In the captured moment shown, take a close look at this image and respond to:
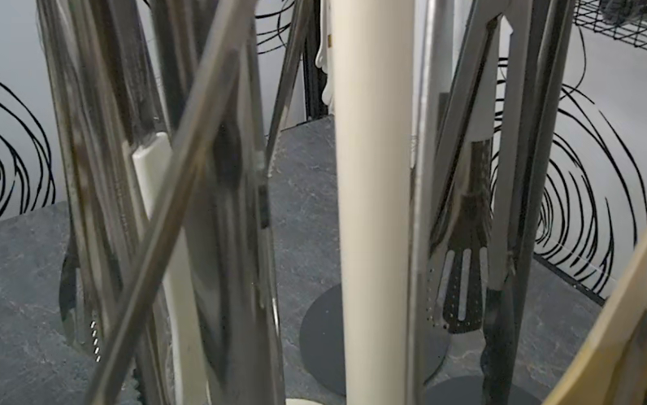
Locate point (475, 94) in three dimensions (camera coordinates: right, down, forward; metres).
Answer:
(0.065, -0.043, 0.220)

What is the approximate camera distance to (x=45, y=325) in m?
0.576

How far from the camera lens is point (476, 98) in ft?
0.730

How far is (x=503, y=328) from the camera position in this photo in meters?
0.248

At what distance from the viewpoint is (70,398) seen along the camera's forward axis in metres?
0.509

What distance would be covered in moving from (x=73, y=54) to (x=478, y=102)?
5.97 inches

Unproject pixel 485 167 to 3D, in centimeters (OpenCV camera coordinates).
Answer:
(7.5, -1.5, 24.0)

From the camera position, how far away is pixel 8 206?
783 millimetres

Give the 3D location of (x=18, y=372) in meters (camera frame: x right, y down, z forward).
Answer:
(-0.255, 0.131, 0.537)

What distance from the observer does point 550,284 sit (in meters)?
0.564

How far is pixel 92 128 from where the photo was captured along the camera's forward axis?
0.210 metres

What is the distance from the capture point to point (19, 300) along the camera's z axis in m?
0.605

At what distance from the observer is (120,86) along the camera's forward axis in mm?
198
